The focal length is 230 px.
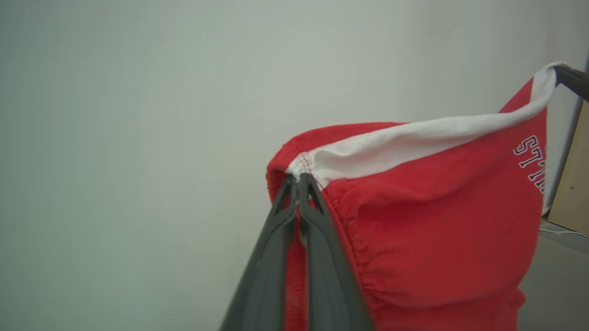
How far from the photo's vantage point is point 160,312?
0.386 meters

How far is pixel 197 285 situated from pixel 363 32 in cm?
58.2

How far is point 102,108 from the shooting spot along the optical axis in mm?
335

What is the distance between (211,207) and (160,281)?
152 mm

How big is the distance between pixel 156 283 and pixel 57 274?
136 millimetres

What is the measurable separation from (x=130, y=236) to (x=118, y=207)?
1.95 inches

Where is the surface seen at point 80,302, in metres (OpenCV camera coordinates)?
(-0.329, 0.193, 0.319)

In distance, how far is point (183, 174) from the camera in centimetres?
38.3

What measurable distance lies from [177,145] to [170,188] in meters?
0.073

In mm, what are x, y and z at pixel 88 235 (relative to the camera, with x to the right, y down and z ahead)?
(-301, 86, 310)

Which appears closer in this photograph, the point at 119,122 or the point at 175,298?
the point at 119,122

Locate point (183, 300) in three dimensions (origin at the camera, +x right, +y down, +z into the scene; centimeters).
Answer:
(-20.4, 22.8, 40.1)

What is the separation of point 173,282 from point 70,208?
0.196 m

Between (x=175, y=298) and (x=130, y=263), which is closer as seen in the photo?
(x=130, y=263)

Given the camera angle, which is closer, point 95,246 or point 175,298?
point 95,246

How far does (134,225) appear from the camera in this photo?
33.9cm

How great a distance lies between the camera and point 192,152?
0.387 m

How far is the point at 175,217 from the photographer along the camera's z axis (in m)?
0.366

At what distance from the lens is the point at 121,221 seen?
1.077 feet

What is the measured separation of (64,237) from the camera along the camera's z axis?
29.5 centimetres

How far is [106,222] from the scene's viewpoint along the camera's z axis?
1.050 feet
